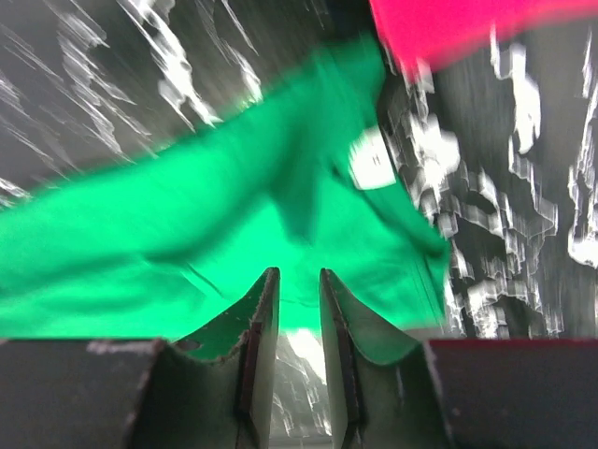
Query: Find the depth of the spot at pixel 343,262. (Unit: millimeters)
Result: 272mm
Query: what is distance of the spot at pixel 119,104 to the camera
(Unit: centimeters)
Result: 24cm
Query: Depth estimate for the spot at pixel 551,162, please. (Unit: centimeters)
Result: 22cm
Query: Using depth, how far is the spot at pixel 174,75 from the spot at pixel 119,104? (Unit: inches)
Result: 2in
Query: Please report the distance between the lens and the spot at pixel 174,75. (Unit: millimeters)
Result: 225mm
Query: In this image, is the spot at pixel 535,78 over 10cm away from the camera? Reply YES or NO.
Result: YES
